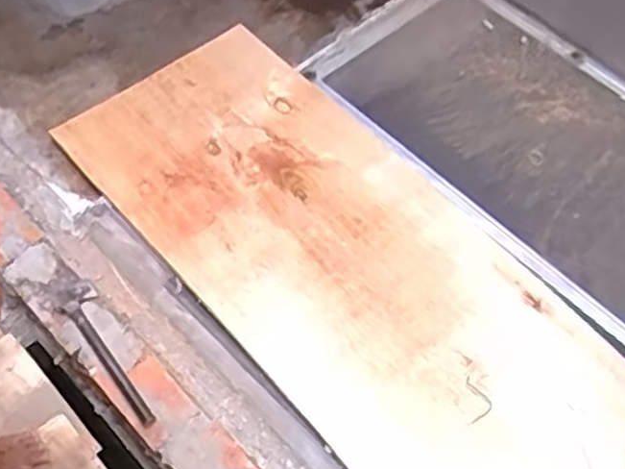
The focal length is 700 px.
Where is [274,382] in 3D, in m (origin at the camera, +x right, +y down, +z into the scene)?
(-0.064, 0.244, 1.133)

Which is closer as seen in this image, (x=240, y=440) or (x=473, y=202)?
(x=240, y=440)

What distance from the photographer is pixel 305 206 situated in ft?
4.357

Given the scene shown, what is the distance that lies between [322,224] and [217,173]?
22.4 cm

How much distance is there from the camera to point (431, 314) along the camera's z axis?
1.219 meters

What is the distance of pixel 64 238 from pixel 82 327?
0.822ft

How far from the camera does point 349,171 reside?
136.6 cm

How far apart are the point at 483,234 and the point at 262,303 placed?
44.1 centimetres

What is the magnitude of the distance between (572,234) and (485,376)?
37.3cm

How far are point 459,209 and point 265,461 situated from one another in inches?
23.63

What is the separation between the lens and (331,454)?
3.626 feet

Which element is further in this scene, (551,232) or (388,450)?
(551,232)

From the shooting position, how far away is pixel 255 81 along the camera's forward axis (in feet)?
4.803

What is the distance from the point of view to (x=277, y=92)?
4.780 feet

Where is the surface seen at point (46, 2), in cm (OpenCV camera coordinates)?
(-58.5, -50.3, 156.7)

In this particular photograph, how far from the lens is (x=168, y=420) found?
41.85 inches

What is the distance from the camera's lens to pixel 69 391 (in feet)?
4.166

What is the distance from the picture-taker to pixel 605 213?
137.4cm

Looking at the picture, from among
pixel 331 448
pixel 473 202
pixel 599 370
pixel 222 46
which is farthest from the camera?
pixel 222 46

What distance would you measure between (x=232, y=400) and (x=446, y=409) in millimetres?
359

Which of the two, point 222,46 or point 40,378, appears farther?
point 222,46

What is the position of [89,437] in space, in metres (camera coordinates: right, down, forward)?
(-0.388, 0.353, 1.169)

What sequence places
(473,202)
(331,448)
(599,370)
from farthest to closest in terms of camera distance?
(473,202), (599,370), (331,448)
